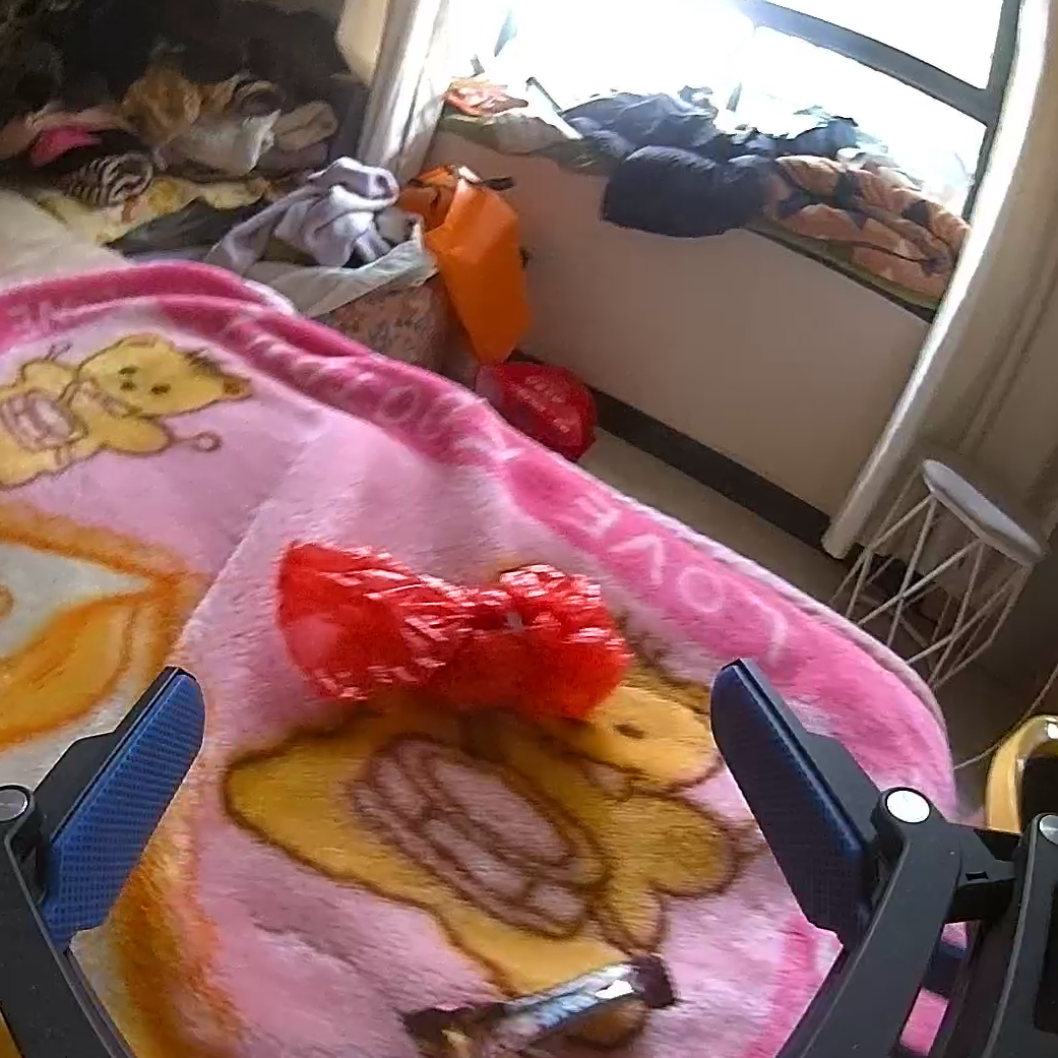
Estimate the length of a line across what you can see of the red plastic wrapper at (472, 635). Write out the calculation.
Physical size ≈ 13.9 cm
Edges: (279, 617), (629, 650)
Size in pixels = sqrt((629 - 279)^2 + (650 - 617)^2) = 352 px
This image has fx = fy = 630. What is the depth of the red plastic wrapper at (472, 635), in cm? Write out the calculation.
Depth = focal length * physical size / size in pixels = 630 * 13.9 / 352 = 24.9 cm
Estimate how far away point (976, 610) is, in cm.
89.6
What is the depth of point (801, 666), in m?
0.305
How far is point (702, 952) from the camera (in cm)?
16.9
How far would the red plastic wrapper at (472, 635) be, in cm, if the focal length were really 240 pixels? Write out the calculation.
Depth = focal length * physical size / size in pixels = 240 * 13.9 / 352 = 9.5 cm
